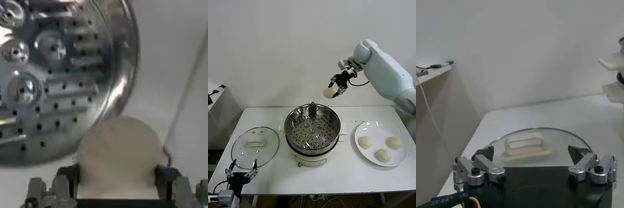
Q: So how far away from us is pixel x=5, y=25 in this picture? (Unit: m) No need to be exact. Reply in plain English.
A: Looks like 0.38 m.
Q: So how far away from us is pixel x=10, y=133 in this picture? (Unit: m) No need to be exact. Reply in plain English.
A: Looks like 0.36 m.
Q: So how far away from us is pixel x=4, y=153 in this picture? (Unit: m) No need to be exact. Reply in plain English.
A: Looks like 0.36 m.
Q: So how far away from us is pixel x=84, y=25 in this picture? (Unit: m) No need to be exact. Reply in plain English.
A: Looks like 0.43 m.
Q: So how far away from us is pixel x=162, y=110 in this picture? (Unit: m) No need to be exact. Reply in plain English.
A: Looks like 0.62 m.
